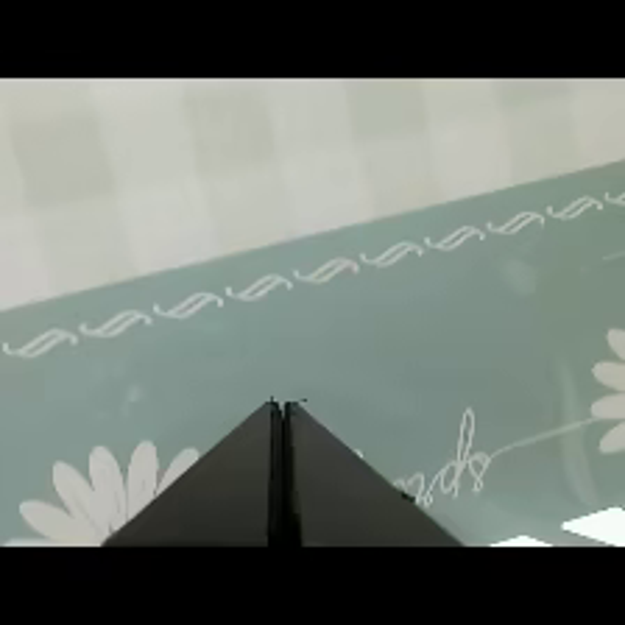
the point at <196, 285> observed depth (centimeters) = 31.8
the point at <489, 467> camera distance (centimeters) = 35.9
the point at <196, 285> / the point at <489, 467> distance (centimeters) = 18.3
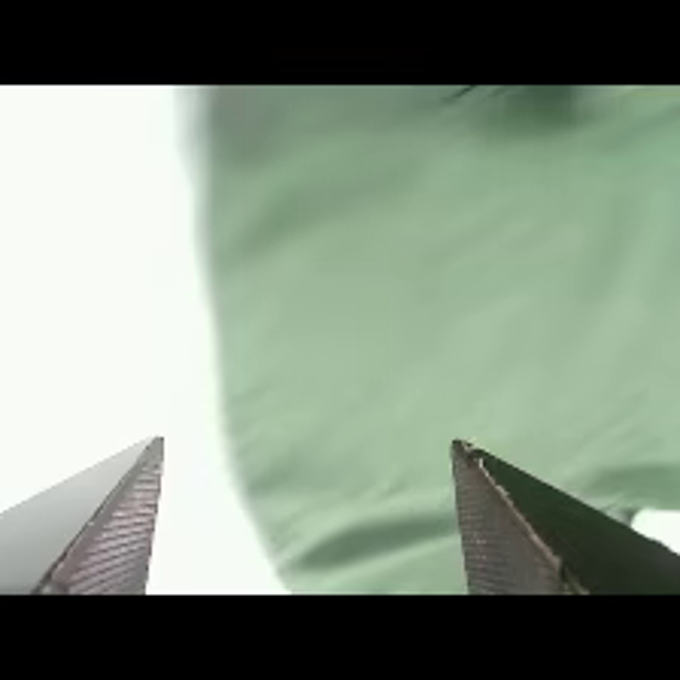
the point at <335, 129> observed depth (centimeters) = 19.4
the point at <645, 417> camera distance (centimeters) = 33.8
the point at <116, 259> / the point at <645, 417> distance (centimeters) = 25.6
